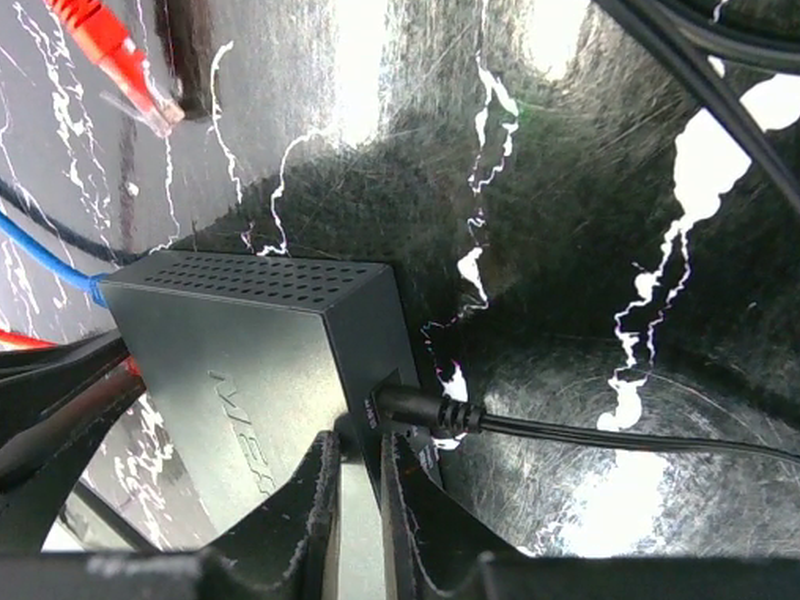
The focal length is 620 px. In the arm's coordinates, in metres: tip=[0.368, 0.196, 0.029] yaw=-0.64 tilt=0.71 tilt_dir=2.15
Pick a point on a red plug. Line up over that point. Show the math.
Red plug: at (93, 25)
Where the gripper would land: (359, 444)
Error right in the image ~ -0.076 m
Error up in the image ~ 0.084 m
Image right, in the arm's axes = (cos(yaw), sin(yaw)) = (cos(-0.64), sin(-0.64)) = (0.802, -0.597)
Image up, in the arm's axes = (-sin(yaw), cos(yaw)) = (0.597, 0.802)
Move = error right * image right + error up * image up = -0.076 * (0.802, -0.597) + 0.084 * (0.597, 0.802) = (-0.011, 0.113) m
Target = tip + move = (0.368, 0.196) + (-0.011, 0.113) = (0.357, 0.309) m
Distance to move = sqrt((-0.011)**2 + 0.113**2) = 0.114 m
Lined up to begin with (within 0.02 m)? 0.114 >= 0.02, so no
